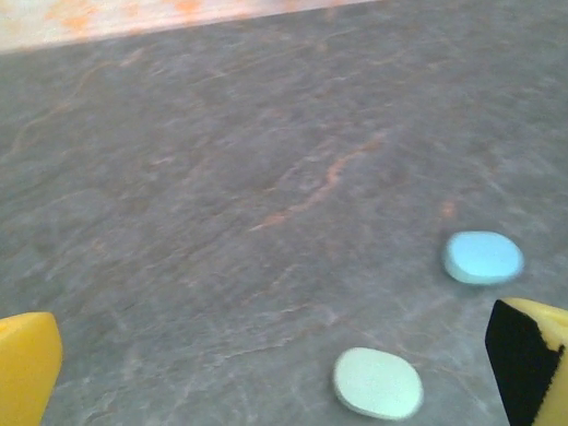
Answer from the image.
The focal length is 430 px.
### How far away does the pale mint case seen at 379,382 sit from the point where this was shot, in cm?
29.3 cm.

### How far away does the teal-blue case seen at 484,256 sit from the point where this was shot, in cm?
35.3 cm.

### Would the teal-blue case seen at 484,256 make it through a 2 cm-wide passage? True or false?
false

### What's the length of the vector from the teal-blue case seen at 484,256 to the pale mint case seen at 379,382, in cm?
Just about 14.0 cm.

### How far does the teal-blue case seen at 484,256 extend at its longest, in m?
About 0.064 m.

